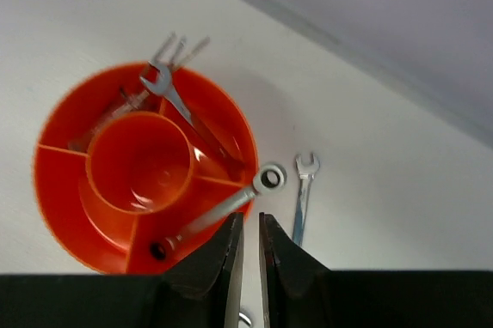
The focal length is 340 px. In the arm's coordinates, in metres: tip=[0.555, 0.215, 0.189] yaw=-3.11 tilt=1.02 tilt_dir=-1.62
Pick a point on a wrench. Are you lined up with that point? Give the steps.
Wrench: at (271, 179)
Where the gripper would land, going straight down: (229, 223)
Gap right in the image ≈ 0.022 m
Gap up in the image ≈ 0.027 m
Image right, in the arm's axes = (cos(yaw), sin(yaw)) = (cos(-3.11), sin(-3.11)) = (-1.000, -0.032)
Image up, in the arm's axes = (-sin(yaw), cos(yaw)) = (0.032, -1.000)
Move = gap right × image right + gap up × image up = 0.022 × (-1.000, -0.032) + 0.027 × (0.032, -1.000) = (-0.021, -0.028) m
Goal = tip + move = (0.555, 0.215) + (-0.021, -0.028) = (0.534, 0.187) m
Distance to move = √((-0.021)² + (-0.028)²) = 0.035 m
Lined up (within 0.02 m)? 0.035 ≥ 0.02, so no
